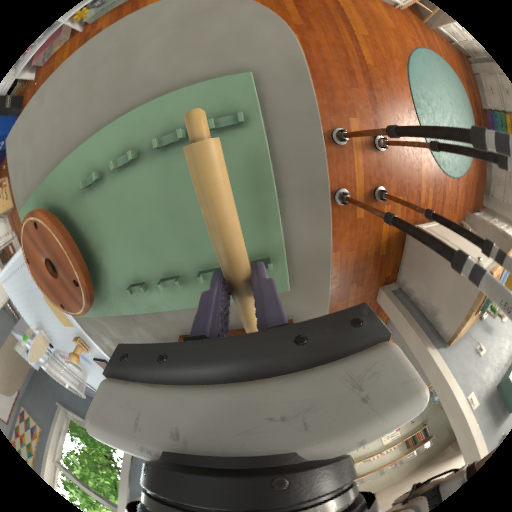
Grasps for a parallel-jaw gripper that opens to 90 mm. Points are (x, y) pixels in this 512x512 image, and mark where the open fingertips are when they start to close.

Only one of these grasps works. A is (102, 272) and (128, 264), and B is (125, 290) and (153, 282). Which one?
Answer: B

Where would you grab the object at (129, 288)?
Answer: [[132, 277], [143, 295]]

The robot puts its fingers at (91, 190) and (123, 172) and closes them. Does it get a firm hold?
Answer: No

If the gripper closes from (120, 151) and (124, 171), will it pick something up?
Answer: Yes

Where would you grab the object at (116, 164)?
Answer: [[122, 146], [128, 173]]

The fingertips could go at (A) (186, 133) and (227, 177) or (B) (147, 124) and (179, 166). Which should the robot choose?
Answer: B

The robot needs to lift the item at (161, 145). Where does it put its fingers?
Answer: [[167, 124], [173, 154]]

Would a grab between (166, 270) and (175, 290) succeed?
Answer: Yes

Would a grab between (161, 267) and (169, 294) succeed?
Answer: Yes

